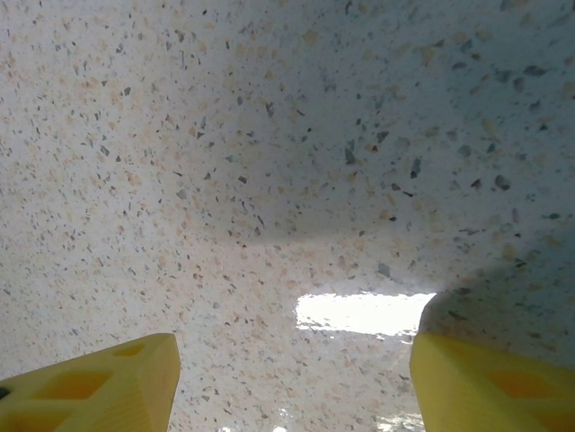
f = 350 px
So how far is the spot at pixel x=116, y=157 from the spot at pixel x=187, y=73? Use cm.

Roughly 4.9 cm.

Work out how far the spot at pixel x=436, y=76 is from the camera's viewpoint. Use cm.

Roughly 7.3 cm.

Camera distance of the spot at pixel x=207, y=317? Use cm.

Roughly 13.6 cm.

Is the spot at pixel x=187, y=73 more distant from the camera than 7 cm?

Yes.

